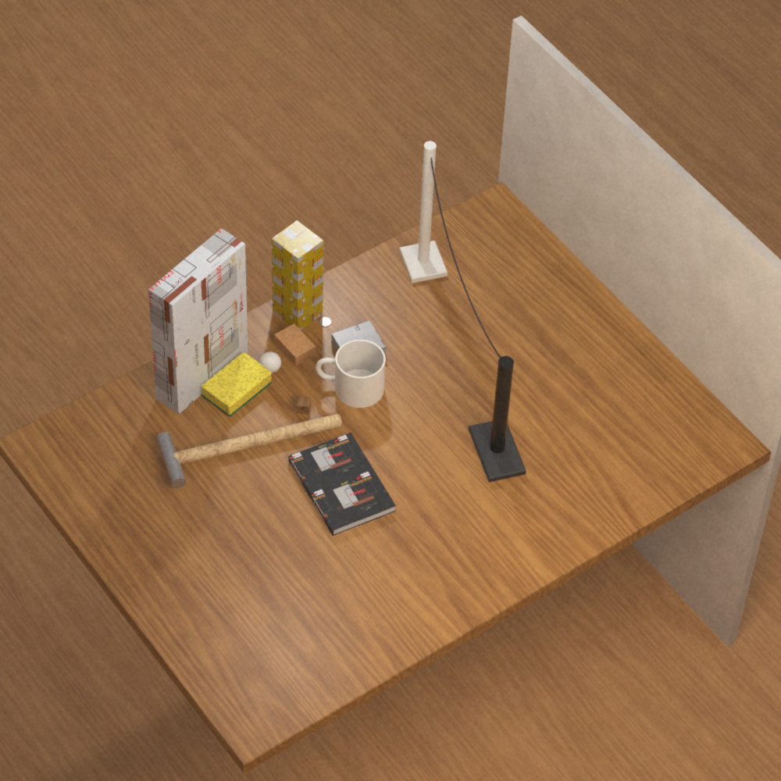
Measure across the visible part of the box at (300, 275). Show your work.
Actual size ≈ 9.5 cm
Opposite edges: (272, 275), (322, 275)
Size in pixels = 322 − 272 = 50 px
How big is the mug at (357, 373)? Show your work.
Actual size ≈ 11.9 cm
Opposite edges: (340, 347), (376, 401)
Size in pixels = √((376 − 340)² + (401 − 347)²) = 65 px
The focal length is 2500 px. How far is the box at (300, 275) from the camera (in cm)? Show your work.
Distance = focal length × actual size / size in pixels = 2500 × 9.5 / 50 = 475.0 cm
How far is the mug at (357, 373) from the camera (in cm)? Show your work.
Distance = focal length × actual size / size in pixels = 2500 × 11.9 / 65 = 457.7 cm
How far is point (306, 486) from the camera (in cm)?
447.2
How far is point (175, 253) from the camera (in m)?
5.69
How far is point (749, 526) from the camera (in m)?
4.77
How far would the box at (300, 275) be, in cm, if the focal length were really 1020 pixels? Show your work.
Distance = focal length × actual size / size in pixels = 1020 × 9.5 / 50 = 193.8 cm
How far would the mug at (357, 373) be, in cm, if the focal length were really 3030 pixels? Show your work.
Distance = focal length × actual size / size in pixels = 3030 × 11.9 / 65 = 554.7 cm
